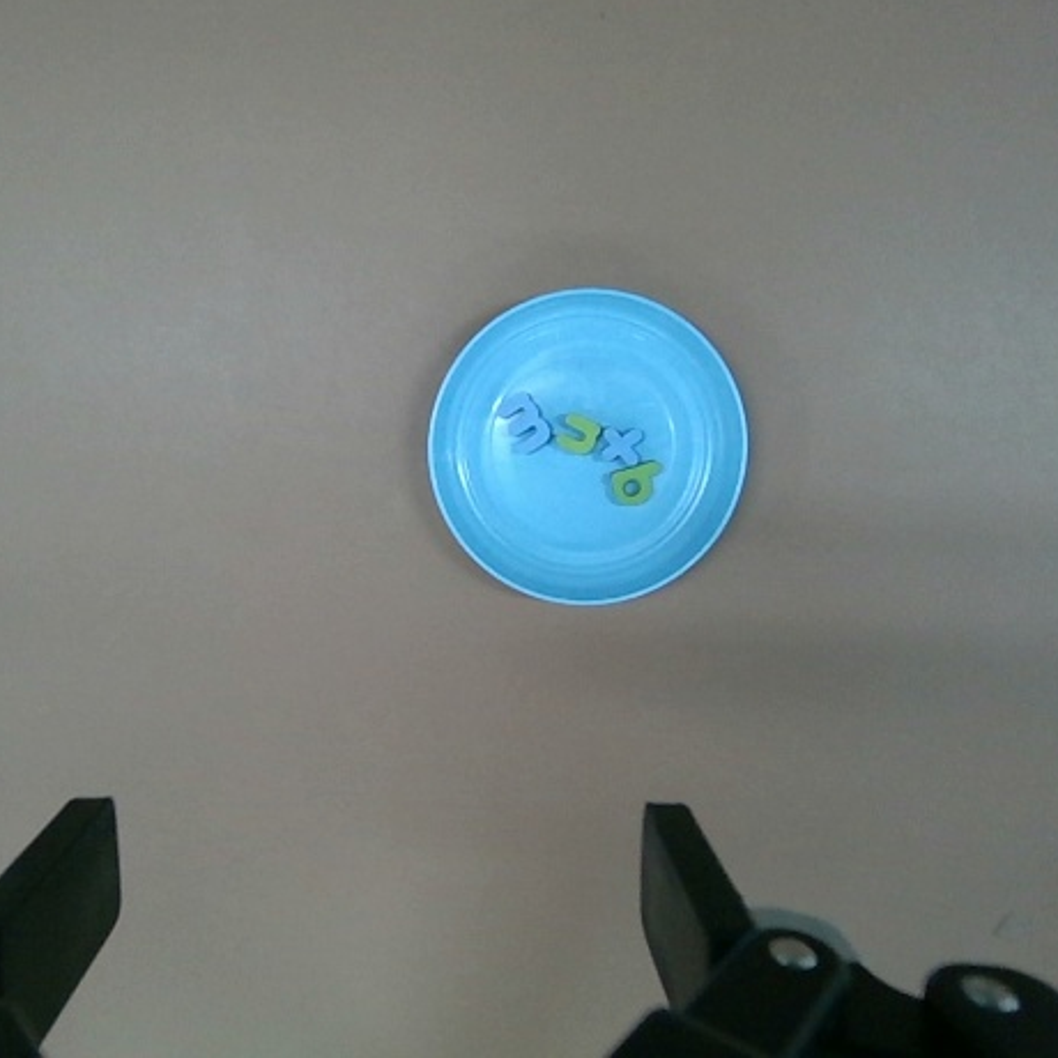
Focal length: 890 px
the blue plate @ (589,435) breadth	7.9 inches.
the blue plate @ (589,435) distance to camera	22.7 inches.
